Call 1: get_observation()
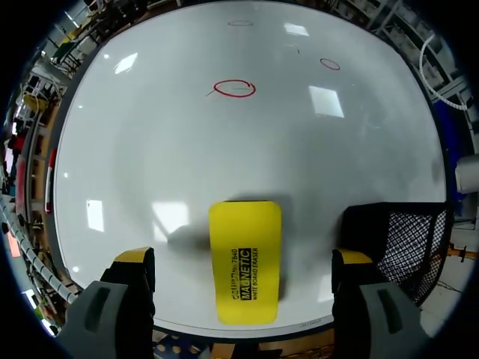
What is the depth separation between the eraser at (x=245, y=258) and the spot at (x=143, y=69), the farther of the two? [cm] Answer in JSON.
{"answer_cm": 4.5}
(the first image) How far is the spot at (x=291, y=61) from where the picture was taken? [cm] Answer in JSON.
{"answer_cm": 14.3}
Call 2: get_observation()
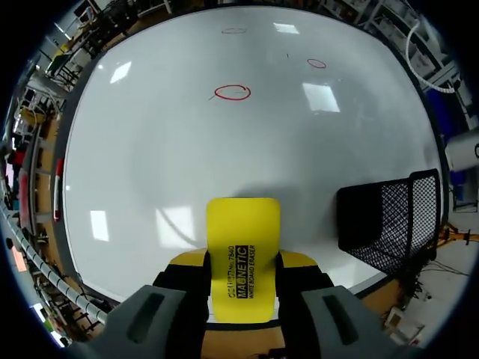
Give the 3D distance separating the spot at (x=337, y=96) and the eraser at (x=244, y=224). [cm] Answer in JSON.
{"answer_cm": 20.1}
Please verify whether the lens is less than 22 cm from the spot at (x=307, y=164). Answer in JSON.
{"answer": true}
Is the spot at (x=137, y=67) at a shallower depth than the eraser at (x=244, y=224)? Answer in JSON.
{"answer": false}
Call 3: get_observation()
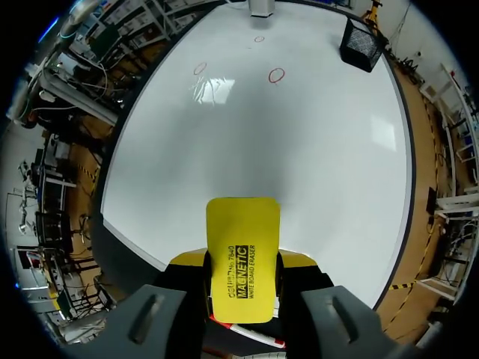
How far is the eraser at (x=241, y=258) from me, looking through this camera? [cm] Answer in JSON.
{"answer_cm": 9.6}
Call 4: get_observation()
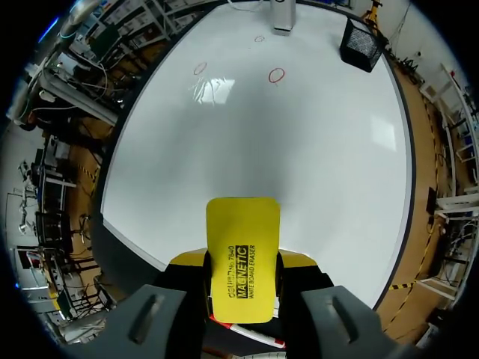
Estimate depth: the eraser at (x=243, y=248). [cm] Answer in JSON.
{"answer_cm": 8.9}
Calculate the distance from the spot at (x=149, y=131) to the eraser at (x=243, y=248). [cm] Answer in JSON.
{"answer_cm": 27.6}
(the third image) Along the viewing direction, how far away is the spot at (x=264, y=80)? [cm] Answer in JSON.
{"answer_cm": 22.0}
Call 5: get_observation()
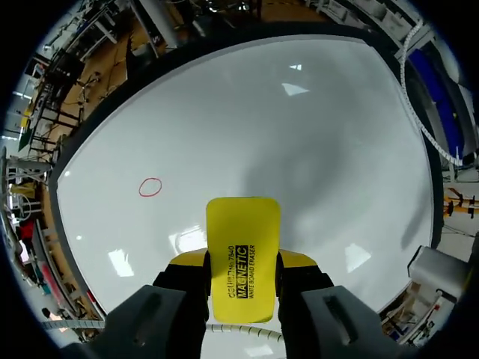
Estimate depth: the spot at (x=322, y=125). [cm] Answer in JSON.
{"answer_cm": 16.8}
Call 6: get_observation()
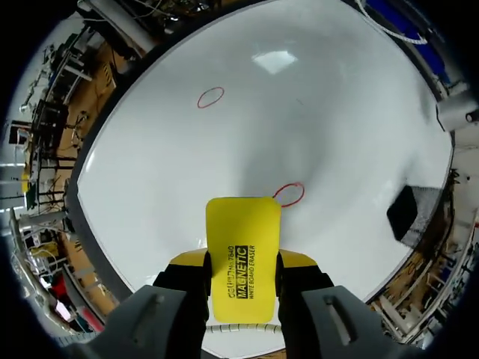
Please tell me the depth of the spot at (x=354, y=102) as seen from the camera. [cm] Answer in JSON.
{"answer_cm": 15.7}
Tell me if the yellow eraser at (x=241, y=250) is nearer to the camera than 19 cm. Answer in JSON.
{"answer": true}
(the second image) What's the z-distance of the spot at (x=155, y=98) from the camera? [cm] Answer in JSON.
{"answer_cm": 16.4}
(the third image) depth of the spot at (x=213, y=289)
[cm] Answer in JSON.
{"answer_cm": 9.1}
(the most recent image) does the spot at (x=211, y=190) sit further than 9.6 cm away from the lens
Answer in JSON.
{"answer": true}
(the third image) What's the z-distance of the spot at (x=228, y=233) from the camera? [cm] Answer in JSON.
{"answer_cm": 9.8}
